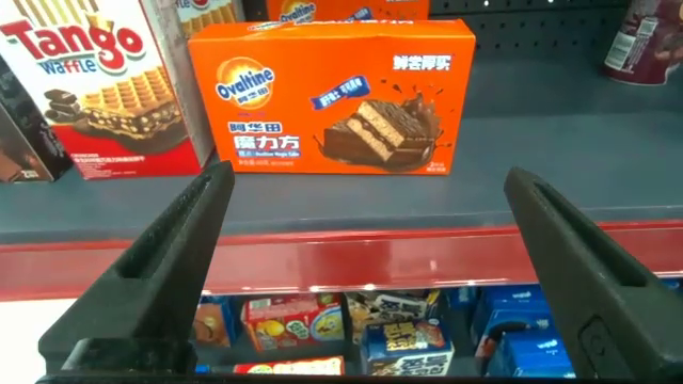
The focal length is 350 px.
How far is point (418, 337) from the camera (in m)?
0.407
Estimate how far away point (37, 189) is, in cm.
24.3
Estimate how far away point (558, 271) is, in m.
0.094
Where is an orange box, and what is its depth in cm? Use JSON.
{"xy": [333, 95], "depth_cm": 21.5}
